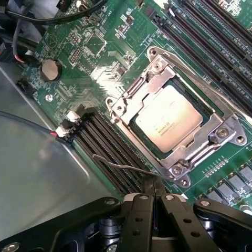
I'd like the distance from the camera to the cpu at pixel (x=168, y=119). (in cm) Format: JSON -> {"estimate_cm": 16.0}
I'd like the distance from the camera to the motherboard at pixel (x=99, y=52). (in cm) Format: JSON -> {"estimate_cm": 18.4}
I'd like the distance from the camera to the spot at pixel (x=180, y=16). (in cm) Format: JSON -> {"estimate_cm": 14.8}
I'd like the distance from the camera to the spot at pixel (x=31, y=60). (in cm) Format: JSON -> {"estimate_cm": 20.4}
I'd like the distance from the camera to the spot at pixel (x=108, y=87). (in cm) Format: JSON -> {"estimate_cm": 18.5}
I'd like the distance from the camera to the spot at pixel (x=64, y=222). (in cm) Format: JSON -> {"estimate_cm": 8.5}
